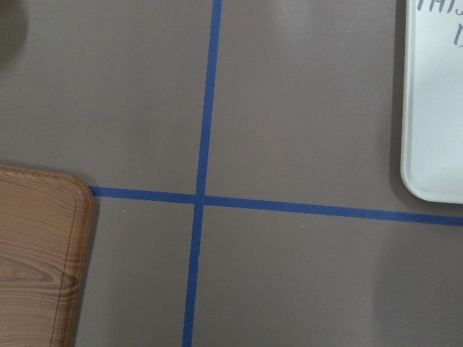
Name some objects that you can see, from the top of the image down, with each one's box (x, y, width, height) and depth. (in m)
white tray: [401, 0, 62, 203]; 0.374 m
brown wooden tray: [0, 166, 93, 181]; 0.338 m

